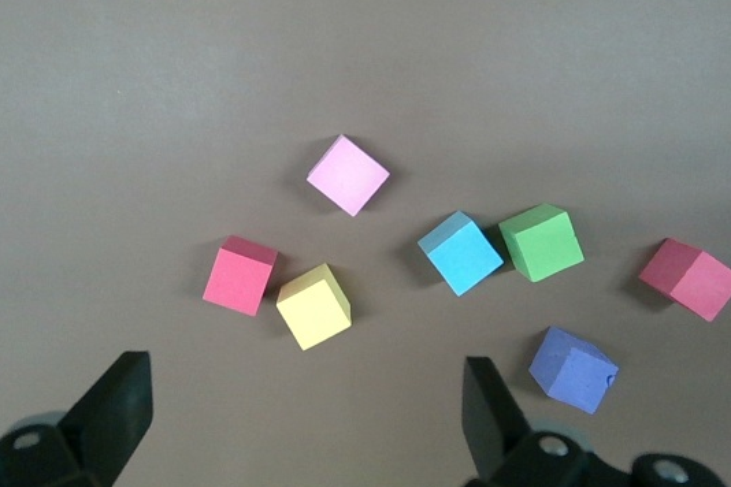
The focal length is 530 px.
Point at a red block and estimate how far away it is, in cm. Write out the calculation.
Pixel: (694, 279)
Edge pixels: (676, 300), (707, 253)
Apparent size = sqrt((707 - 676)^2 + (300 - 253)^2) = 56 px
True size ≈ 6.0 cm
Depth = focal length * true size / apparent size = 530 * 6.0 / 56 = 56.8 cm
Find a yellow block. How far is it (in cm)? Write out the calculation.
Pixel: (314, 304)
Edge pixels: (298, 278), (330, 336)
Apparent size = sqrt((330 - 298)^2 + (336 - 278)^2) = 66 px
True size ≈ 7.3 cm
Depth = focal length * true size / apparent size = 530 * 7.3 / 66 = 58.6 cm
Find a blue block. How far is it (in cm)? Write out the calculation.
Pixel: (456, 246)
Edge pixels: (440, 225), (481, 279)
Apparent size = sqrt((481 - 440)^2 + (279 - 225)^2) = 68 px
True size ≈ 7.5 cm
Depth = focal length * true size / apparent size = 530 * 7.5 / 68 = 58.5 cm
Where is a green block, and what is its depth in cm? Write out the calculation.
Pixel: (538, 235)
Edge pixels: (528, 210), (555, 272)
Apparent size = sqrt((555 - 528)^2 + (272 - 210)^2) = 68 px
True size ≈ 7.6 cm
Depth = focal length * true size / apparent size = 530 * 7.6 / 68 = 59.2 cm
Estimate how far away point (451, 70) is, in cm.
60.0
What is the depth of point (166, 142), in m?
0.60
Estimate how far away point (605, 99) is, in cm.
60.7
